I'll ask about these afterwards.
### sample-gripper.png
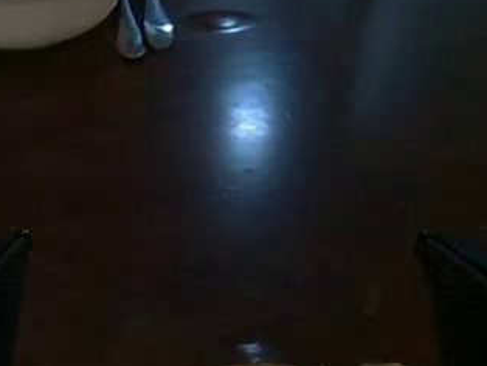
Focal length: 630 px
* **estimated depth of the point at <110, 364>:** 19.0cm
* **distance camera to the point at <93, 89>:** 32.9cm
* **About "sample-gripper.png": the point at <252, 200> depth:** 26.0cm
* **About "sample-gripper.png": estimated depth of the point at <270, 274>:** 22.6cm
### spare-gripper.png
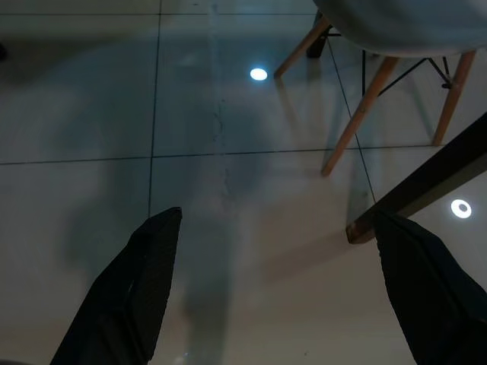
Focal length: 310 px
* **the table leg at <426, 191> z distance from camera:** 48.1cm
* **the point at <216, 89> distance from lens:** 94.2cm
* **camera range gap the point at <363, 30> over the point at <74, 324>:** 43.9cm
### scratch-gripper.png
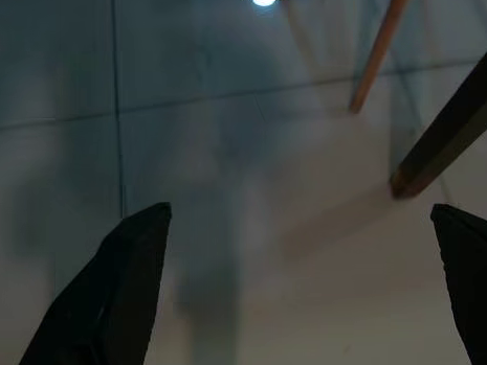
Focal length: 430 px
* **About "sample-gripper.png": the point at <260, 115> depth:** 31.5cm
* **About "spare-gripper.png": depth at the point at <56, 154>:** 84.0cm
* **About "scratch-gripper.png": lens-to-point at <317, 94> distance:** 84.7cm
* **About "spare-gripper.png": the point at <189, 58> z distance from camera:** 98.7cm
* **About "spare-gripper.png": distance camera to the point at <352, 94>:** 95.7cm
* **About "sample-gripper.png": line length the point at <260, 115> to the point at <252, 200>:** 6.9cm
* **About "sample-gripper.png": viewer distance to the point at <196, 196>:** 26.0cm
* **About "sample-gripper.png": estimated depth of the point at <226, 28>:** 39.8cm
